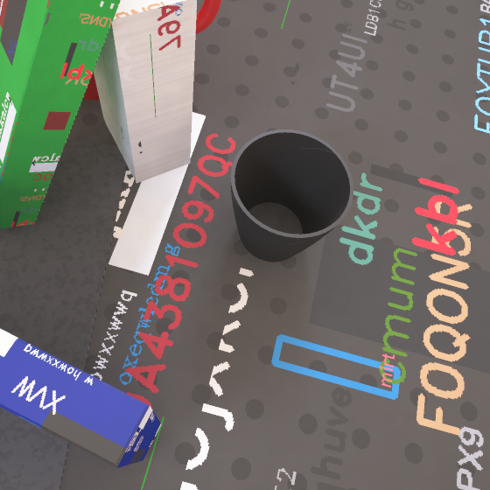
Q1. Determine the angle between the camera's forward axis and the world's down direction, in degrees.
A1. 25

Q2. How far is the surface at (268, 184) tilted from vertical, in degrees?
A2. 12

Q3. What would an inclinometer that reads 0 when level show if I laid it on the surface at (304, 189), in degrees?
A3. 78

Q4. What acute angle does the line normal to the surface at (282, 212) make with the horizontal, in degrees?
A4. 90

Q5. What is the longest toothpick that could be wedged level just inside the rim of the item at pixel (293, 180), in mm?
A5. 56

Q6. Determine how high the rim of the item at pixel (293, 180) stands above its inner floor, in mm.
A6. 55

